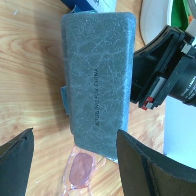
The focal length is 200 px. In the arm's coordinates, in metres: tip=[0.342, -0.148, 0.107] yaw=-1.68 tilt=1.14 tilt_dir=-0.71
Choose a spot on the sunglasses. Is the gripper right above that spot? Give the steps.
Sunglasses: at (80, 168)
Where the gripper would land: (2, 122)
Error right in the image ≈ 0.151 m
Error up in the image ≈ -0.092 m
Image right, in the arm's axes = (cos(yaw), sin(yaw)) = (cos(-1.68), sin(-1.68)) = (-0.109, -0.994)
Image up, in the arm's axes = (-sin(yaw), cos(yaw)) = (0.994, -0.109)
Move = error right × image right + error up × image up = 0.151 × (-0.109, -0.994) + (-0.092) × (0.994, -0.109) = (-0.108, -0.140) m
Goal = tip + move = (0.342, -0.148) + (-0.108, -0.140) = (0.234, -0.288) m
Distance to move = √((-0.108)² + (-0.140)²) = 0.177 m
Lined up (within 0.02 m)? 0.177 ≥ 0.02, so no
